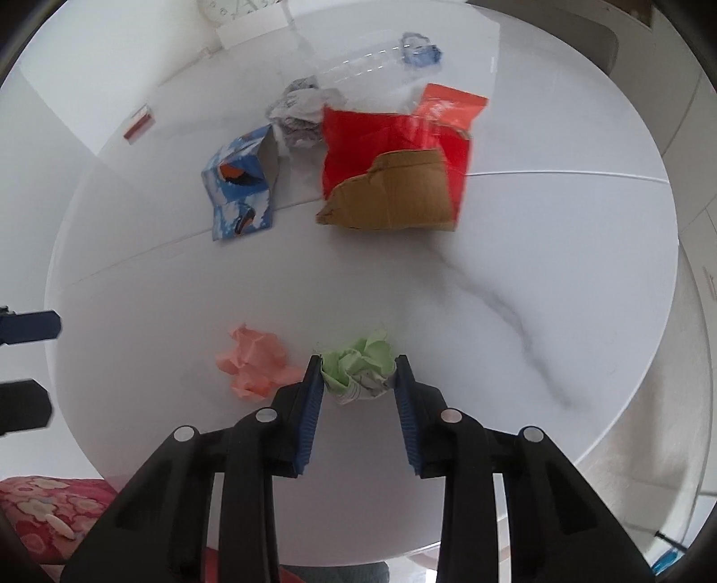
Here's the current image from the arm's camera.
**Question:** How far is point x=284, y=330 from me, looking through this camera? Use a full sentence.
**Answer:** From the lens, point x=284, y=330 is about 0.156 m away.

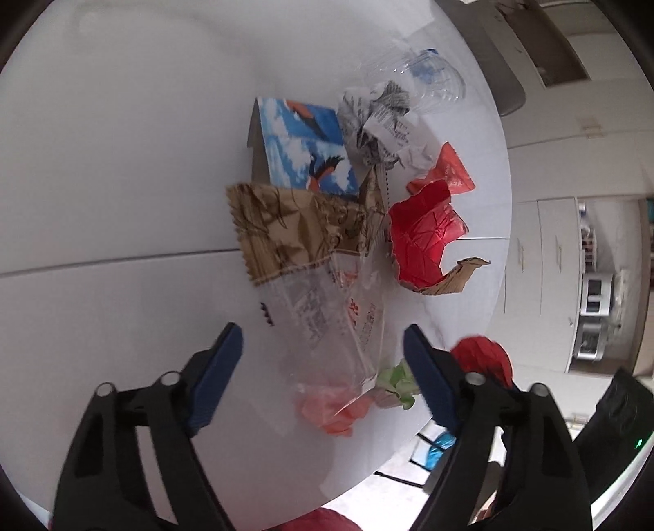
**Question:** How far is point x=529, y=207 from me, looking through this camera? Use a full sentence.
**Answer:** From the lens, point x=529, y=207 is about 1.247 m away.

